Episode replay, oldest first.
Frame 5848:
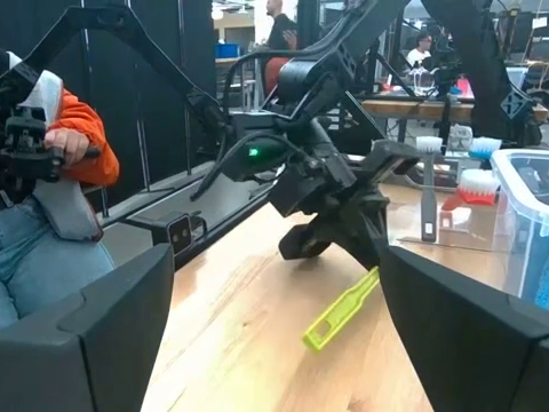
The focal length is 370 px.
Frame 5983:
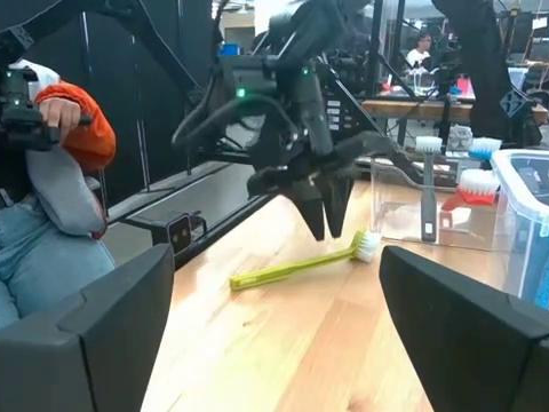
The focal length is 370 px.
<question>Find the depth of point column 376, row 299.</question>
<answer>40.3 cm.</answer>
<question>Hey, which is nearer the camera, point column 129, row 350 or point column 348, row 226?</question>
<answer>Point column 129, row 350.</answer>
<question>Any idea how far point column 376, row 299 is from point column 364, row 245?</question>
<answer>9.1 cm.</answer>
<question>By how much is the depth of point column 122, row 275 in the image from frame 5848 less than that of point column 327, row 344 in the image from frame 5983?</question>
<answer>26.1 cm.</answer>
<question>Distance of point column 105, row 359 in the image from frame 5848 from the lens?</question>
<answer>6.5 cm.</answer>
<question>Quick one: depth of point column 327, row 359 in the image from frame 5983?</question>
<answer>32.5 cm.</answer>
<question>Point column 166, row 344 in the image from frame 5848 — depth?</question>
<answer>33.6 cm.</answer>
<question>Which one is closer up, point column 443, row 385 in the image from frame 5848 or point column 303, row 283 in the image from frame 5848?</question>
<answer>Point column 443, row 385 in the image from frame 5848.</answer>
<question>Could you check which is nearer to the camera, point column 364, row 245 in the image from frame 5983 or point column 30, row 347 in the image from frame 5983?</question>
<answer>Point column 30, row 347 in the image from frame 5983.</answer>
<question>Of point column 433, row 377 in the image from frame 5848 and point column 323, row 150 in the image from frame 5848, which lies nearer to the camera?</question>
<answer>Point column 433, row 377 in the image from frame 5848.</answer>
